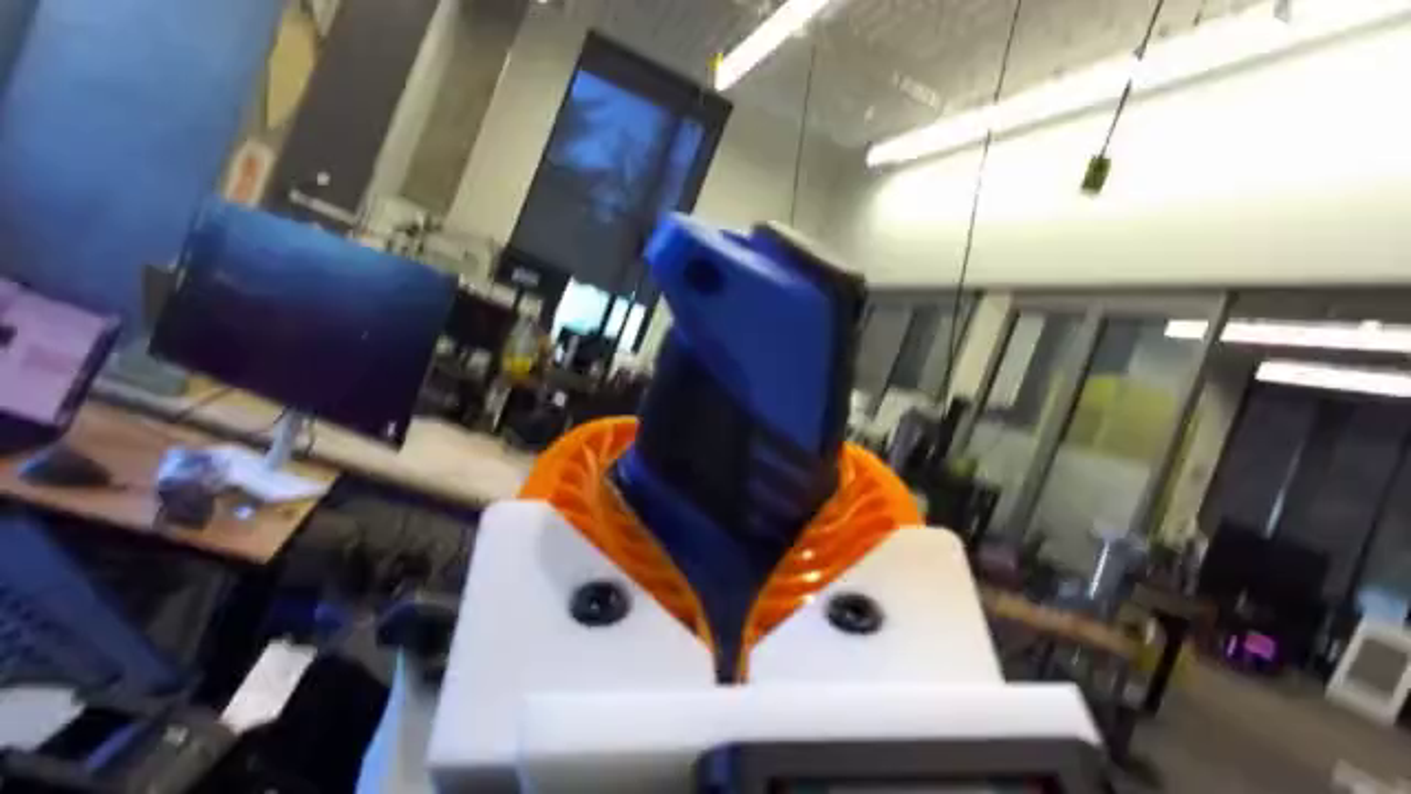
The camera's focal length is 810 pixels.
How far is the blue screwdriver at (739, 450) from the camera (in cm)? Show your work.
Actual size: about 4.0 cm
Endpoints: (637, 434), (837, 466)
Size in pixels = sqrt((837 - 637)^2 + (466 - 434)^2) = 203 px
Depth = focal length * actual size / size in pixels = 810 * 4.0 / 203 = 16.0 cm
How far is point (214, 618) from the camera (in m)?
1.643
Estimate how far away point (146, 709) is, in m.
0.334
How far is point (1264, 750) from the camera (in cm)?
526.5
